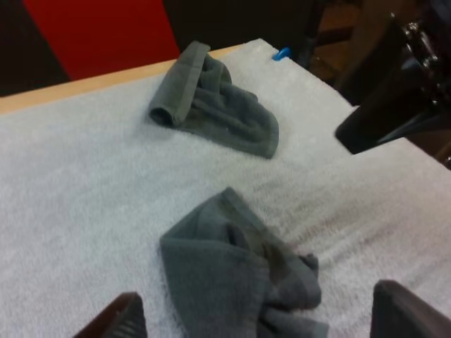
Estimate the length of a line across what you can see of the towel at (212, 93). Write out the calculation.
Actual size ≈ 16.8 cm
Edges: (164, 78), (271, 113)
Size in pixels = √((271 - 164)² + (113 - 78)²) = 113 px
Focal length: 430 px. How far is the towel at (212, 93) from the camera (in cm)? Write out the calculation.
Depth = focal length · actual size / size in pixels = 430 · 16.8 / 113 = 63.9 cm
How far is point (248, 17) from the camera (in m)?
1.12
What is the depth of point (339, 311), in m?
0.43
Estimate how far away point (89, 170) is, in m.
0.50
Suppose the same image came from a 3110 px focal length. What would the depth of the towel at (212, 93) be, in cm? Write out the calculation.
Depth = focal length · actual size / size in pixels = 3110 · 16.8 / 113 = 462.4 cm
